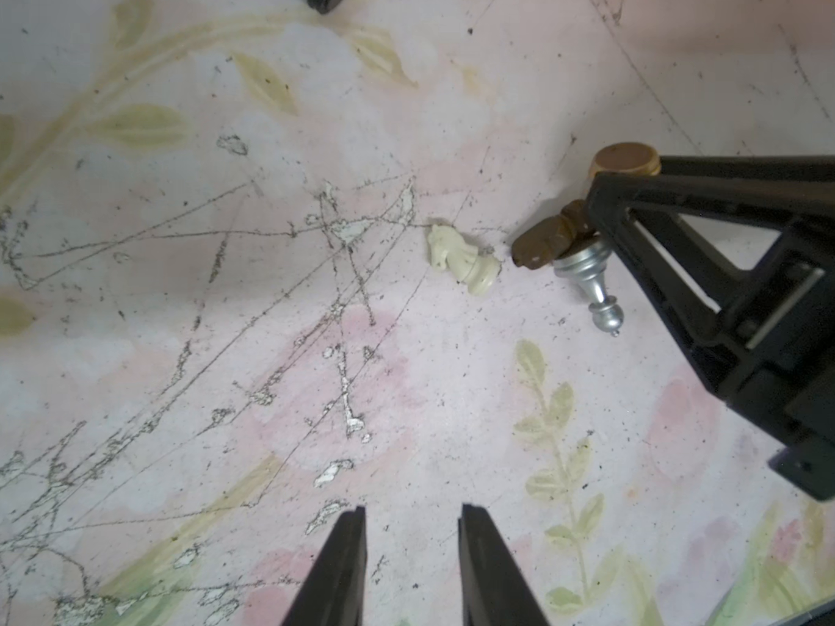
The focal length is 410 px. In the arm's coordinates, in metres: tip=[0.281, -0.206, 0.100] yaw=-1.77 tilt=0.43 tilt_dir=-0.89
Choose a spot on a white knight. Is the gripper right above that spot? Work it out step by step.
White knight: at (461, 255)
Going straight down, the gripper lands at: (358, 399)
Error right in the image ≈ 0.041 m
Error up in the image ≈ 0.057 m
Image right, in the arm's axes = (cos(yaw), sin(yaw)) = (cos(-1.77), sin(-1.77)) = (-0.198, -0.980)
Image up, in the arm's axes = (-sin(yaw), cos(yaw)) = (0.980, -0.198)
Move = error right × image right + error up × image up = 0.041 × (-0.198, -0.980) + 0.057 × (0.980, -0.198) = (0.048, -0.051) m
New position = tip + move = (0.281, -0.206) + (0.048, -0.051) = (0.329, -0.257) m
Length of the move = √(0.048² + (-0.051)²) = 0.070 m
Lined up (within 0.02 m)? 0.070 ≥ 0.02, so no
